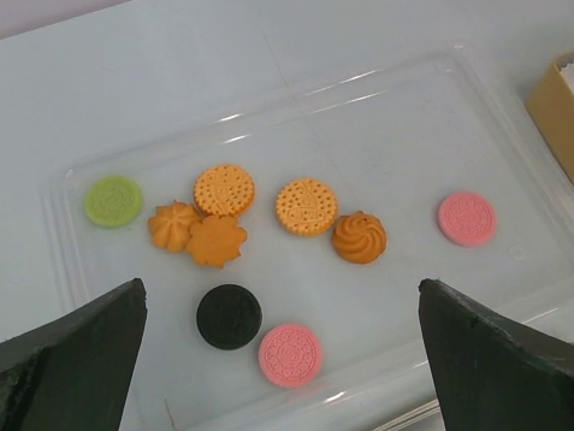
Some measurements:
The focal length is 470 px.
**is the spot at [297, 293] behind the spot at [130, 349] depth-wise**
yes

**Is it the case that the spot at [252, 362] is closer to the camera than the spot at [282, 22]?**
yes

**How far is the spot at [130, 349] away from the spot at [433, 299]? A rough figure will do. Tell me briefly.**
Around 9 cm, point to point.

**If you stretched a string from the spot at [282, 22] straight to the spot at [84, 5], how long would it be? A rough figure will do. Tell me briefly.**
Straight line: 19 cm.

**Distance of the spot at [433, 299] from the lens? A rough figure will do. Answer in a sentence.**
Its depth is about 14 cm.

